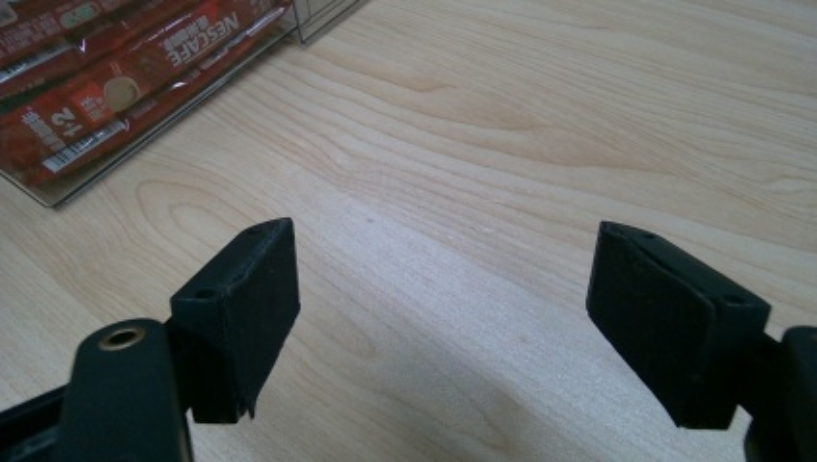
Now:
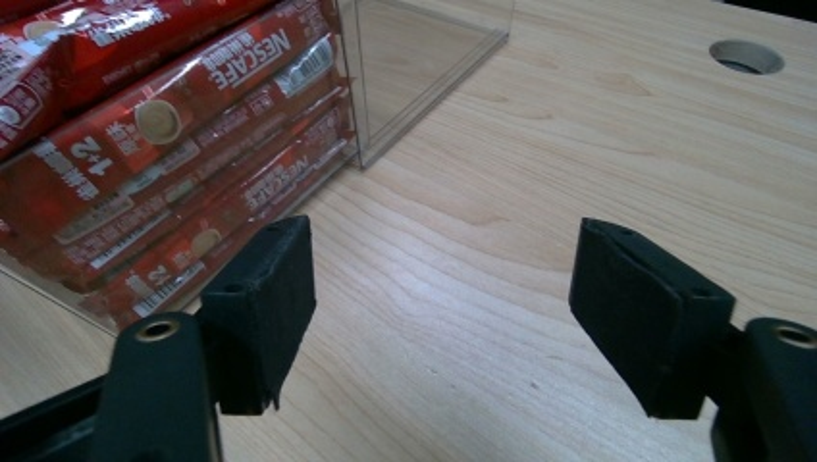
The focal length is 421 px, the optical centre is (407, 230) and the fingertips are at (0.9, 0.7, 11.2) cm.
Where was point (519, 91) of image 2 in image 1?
out of view
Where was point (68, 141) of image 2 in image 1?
out of view
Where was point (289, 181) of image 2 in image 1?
[219, 43]
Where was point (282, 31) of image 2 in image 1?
out of view
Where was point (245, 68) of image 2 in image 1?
out of view
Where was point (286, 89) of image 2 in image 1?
out of view
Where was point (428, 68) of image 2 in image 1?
out of view
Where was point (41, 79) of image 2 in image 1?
out of view
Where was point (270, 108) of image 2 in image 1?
out of view
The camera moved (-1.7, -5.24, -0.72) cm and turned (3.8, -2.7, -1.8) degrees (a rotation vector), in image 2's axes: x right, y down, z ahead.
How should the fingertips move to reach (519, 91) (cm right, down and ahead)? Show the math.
Match in image 1: out of view, so can't triangulate
Estimated depth ≈ 29.4 cm
Right of the camera = (x − centre x) × depth / focal length = (519 − 407) × 29.4 / 421 = 7.8 cm
Down from the camera = (y − centre y) × depth / focal length = (91 − 230) × 29.4 / 421 = -9.7 cm
Offset = (right, down, depth) − fingertips = (7.8, -9.7, 29.4) − (0.9, 0.7, 11.2) = (6.9, -10.4, 18.2) cm
Would closing now pinch that exact spot? no
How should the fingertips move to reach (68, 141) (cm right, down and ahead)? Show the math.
Match in image 1: out of view, so can't triangulate
Estimated depth ≈ 12.4 cm
Right of the camera = (x − centre x) × depth / focal length = (68 − 407) × 12.4 / 421 = -10.0 cm
Down from the camera = (y − centre y) × depth / focal length = (141 − 230) × 12.4 / 421 = -2.6 cm
Offset = (right, down, depth) − fingertips = (-10.0, -2.6, 12.4) − (0.9, 0.7, 11.2) = (-10.9, -3.3, 1.2) cm
Would closing now pinch that exact spot? no
